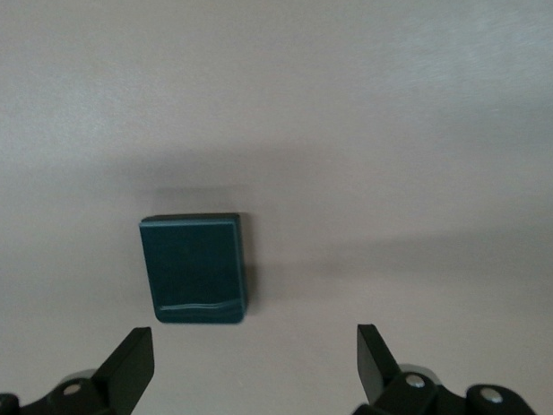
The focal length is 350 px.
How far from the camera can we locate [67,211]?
264 mm

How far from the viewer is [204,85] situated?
228 mm

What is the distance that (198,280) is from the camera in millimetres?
246

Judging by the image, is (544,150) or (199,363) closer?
(544,150)

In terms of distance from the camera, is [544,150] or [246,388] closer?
[544,150]

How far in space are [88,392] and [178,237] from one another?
141 mm

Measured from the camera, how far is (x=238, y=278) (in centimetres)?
24.2

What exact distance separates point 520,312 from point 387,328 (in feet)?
0.30

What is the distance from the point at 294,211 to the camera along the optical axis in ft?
0.80

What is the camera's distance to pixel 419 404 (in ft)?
0.31

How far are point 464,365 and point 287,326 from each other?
13.6 cm

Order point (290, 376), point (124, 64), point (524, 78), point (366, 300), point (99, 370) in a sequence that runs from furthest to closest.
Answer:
point (290, 376) > point (366, 300) > point (124, 64) > point (524, 78) > point (99, 370)

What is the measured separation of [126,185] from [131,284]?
8.0 centimetres

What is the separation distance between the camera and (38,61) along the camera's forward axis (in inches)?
9.32

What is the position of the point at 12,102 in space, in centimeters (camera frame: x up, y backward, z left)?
(7.5, -24.7, 19.0)

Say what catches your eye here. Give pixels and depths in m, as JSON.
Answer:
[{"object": "phone", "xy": [195, 270], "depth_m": 0.244}]

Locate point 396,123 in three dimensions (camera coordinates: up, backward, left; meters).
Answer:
(0.054, -0.219, -0.076)

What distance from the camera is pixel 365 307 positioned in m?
0.26
